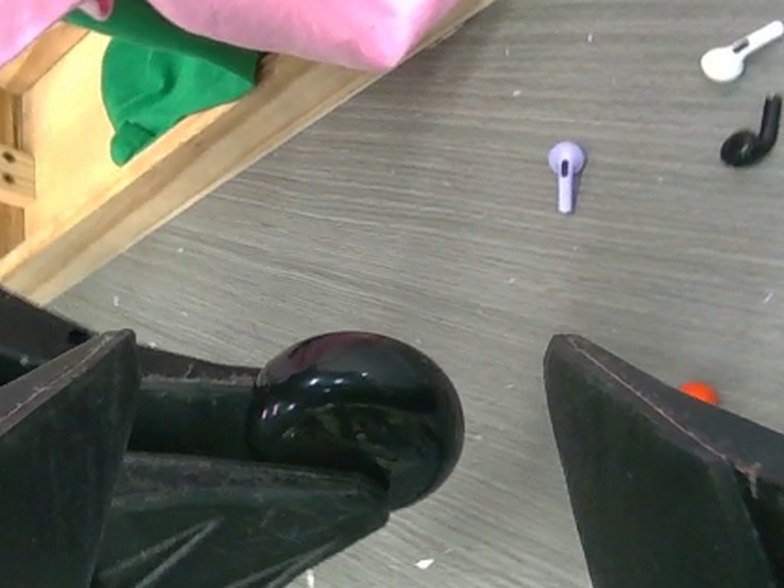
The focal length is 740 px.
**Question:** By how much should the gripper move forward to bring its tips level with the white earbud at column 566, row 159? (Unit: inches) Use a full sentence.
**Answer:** The approach-axis offset between the TCP and the white earbud at column 566, row 159 is 6.5 inches.

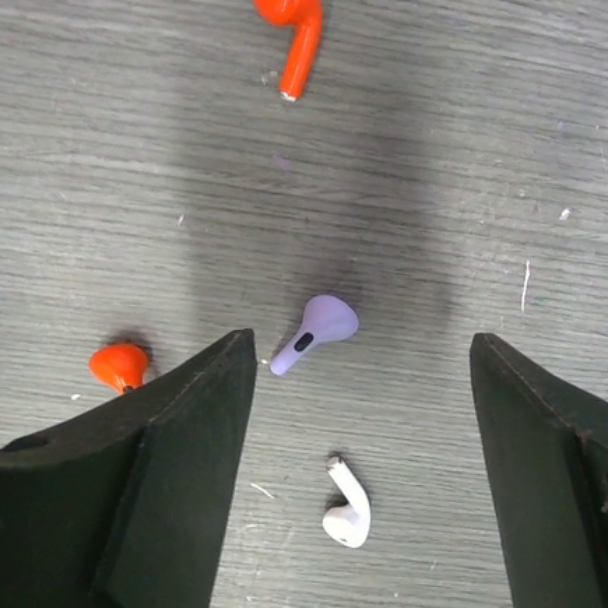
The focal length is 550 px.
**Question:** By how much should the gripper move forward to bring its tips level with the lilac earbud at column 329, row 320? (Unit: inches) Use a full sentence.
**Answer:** The approach-axis offset between the TCP and the lilac earbud at column 329, row 320 is 0.6 inches.

